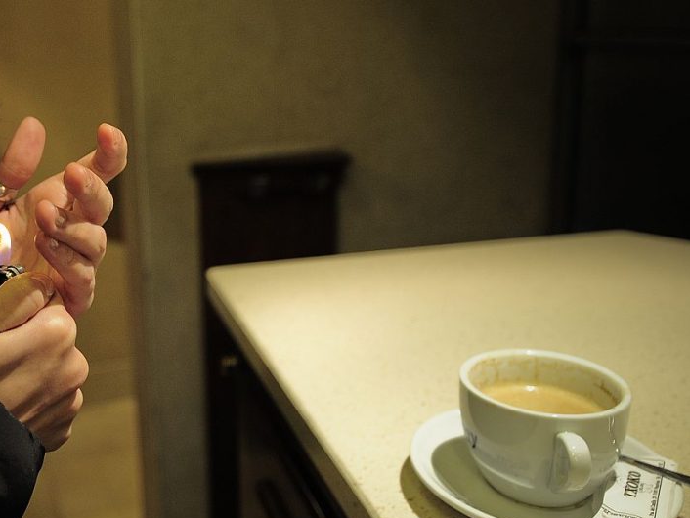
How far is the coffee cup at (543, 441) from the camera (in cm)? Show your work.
Edges: (460, 414), (630, 414)
Physical size ≈ 11.9 cm
Size in pixels = 630 - 460 = 170 px
Focal length ≈ 820 px
Depth = focal length × physical size / size in pixels = 820 × 11.9 / 170 = 57.4 cm
